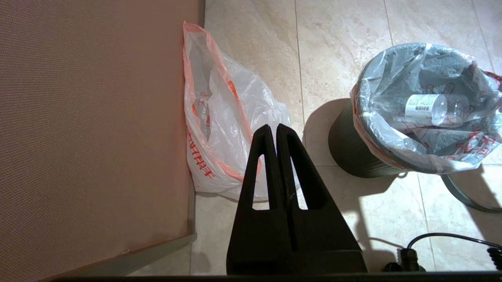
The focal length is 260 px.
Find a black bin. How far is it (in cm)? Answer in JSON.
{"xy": [353, 152], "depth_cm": 58.4}
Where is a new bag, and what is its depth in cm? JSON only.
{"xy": [227, 117], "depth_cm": 58.1}
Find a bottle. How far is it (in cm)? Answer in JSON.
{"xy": [428, 107], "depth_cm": 50.2}
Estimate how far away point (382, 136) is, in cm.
42.3
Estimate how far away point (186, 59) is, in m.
0.527
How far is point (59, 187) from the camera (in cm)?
19.6
